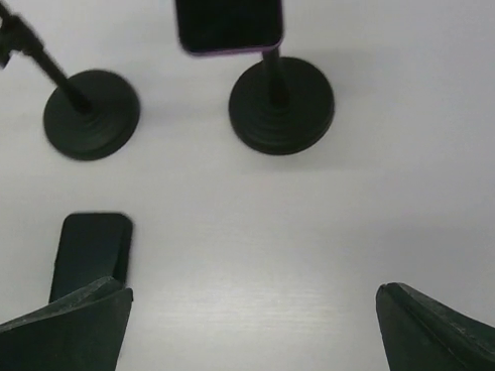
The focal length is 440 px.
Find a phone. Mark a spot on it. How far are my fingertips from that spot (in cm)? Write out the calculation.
Where the fingertips would meet: at (252, 291), depth ≈ 14.9 cm
Phone: at (226, 25), depth ≈ 27.7 cm
Ahead = object depth - fingertip depth = 27.7 - 14.9 = 12.8 cm
Right of the fingertips ≈ -1.9 cm
Down from the fingertips ≈ -15.4 cm
Total distance = √(ahead² + right² + down²) = √(12.8² + (-1.9)² + (-15.4)²) = 20.1 cm
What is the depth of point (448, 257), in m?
0.395
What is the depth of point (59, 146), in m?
0.474
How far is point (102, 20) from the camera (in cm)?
53.3
